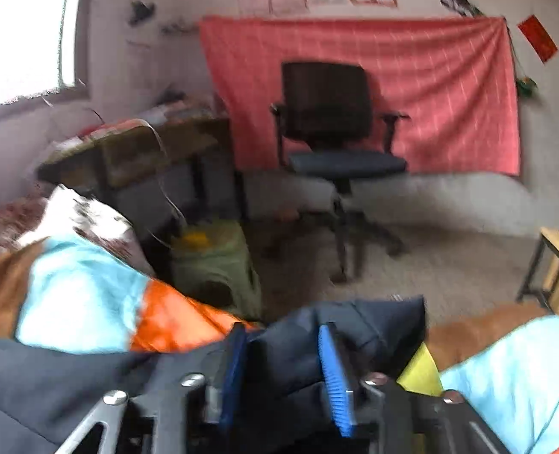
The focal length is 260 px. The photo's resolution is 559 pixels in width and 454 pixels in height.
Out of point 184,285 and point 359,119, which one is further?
point 359,119

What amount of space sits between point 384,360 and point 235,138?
4.966 feet

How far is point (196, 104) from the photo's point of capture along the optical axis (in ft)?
4.12

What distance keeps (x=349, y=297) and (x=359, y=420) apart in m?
1.01

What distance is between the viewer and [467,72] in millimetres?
1040

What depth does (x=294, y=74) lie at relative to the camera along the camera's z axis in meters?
1.15

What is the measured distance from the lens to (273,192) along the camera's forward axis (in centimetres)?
163.1

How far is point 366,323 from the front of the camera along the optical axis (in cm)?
11.9

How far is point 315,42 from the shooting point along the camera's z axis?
117.5 centimetres

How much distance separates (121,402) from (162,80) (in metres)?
1.63

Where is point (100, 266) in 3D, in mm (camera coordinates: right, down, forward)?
(-244, 45, 294)

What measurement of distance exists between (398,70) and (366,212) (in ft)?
2.94

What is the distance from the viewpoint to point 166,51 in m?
1.21

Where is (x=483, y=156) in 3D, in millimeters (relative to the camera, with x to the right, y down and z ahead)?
(1260, -494, 1233)

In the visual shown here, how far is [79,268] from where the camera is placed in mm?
270

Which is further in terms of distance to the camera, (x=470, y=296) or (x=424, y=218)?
(x=424, y=218)

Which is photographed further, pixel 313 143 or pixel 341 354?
pixel 313 143

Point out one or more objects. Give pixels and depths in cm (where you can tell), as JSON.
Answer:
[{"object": "jacket", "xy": [53, 376]}, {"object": "green bin", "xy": [215, 265], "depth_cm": 73.2}, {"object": "black office chair", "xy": [330, 137], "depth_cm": 128.8}]
